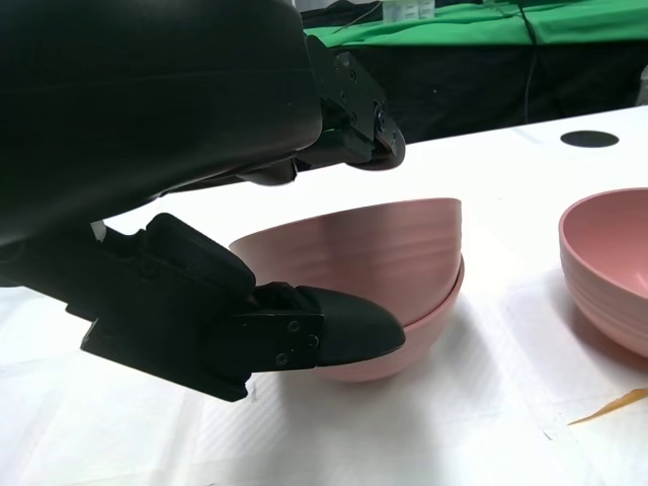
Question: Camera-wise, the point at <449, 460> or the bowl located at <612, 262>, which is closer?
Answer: The point at <449, 460>

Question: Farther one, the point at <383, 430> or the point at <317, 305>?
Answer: The point at <383, 430>

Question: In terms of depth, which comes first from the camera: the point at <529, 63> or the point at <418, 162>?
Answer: The point at <418, 162>

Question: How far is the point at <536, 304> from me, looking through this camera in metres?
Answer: 0.256 m

